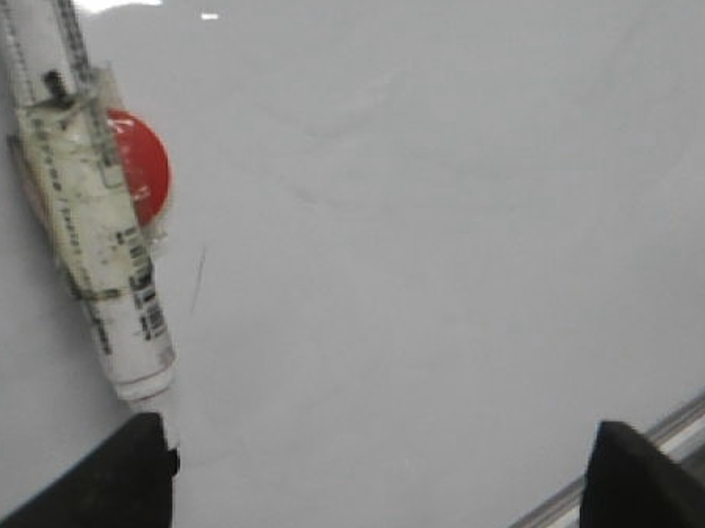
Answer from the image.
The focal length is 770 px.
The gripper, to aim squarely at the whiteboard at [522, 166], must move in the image up.
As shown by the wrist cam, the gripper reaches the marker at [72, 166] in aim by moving up.
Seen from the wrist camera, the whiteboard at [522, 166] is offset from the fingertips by 2 in to the right.
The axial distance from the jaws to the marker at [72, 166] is 2 in.
